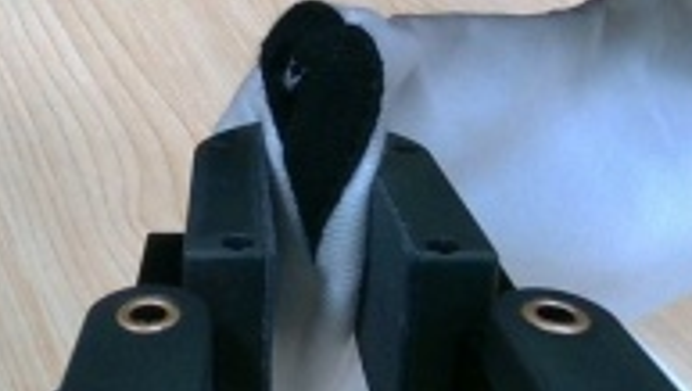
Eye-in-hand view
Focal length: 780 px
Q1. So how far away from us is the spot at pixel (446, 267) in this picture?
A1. 7.6 cm

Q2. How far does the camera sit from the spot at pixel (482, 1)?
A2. 41.9 cm

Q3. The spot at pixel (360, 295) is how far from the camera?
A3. 9.5 cm

